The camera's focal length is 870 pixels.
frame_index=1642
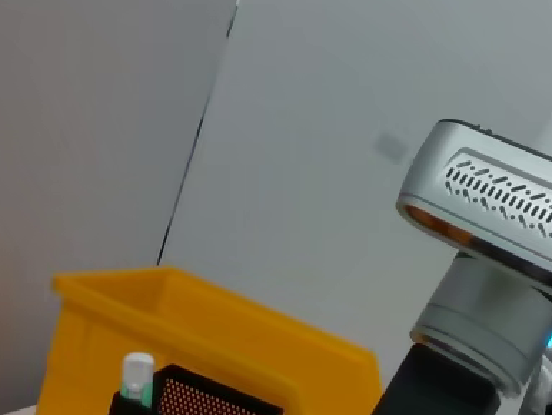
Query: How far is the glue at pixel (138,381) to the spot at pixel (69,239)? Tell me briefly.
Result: Somewhere around 0.346 m.
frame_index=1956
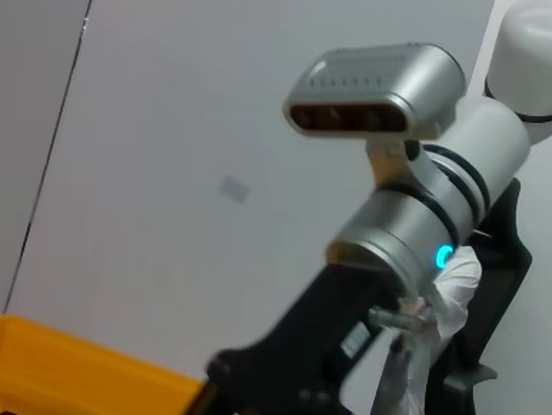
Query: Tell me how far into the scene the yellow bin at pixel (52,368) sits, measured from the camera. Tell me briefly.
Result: I'd estimate 0.673 m.
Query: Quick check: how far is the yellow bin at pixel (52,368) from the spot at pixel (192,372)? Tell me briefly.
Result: It comes to 0.263 m.
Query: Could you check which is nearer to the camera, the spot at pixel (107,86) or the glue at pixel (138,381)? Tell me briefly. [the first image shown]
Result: Looks like the glue at pixel (138,381).
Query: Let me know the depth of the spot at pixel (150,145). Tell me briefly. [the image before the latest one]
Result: 0.828 m.
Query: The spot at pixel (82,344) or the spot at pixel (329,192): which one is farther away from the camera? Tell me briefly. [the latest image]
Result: My answer is the spot at pixel (329,192).
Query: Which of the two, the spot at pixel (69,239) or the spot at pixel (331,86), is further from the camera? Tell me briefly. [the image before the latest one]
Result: The spot at pixel (331,86) is further.
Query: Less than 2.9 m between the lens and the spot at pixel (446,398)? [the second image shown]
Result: yes
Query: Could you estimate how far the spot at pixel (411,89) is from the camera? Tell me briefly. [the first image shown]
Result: Approximately 0.852 m.
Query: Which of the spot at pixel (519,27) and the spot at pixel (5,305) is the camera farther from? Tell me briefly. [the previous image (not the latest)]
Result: I think the spot at pixel (519,27).
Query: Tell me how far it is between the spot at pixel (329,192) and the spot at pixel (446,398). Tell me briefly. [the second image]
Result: About 1.385 m.
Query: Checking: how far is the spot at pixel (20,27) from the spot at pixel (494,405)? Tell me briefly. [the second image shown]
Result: It comes to 2.247 m.
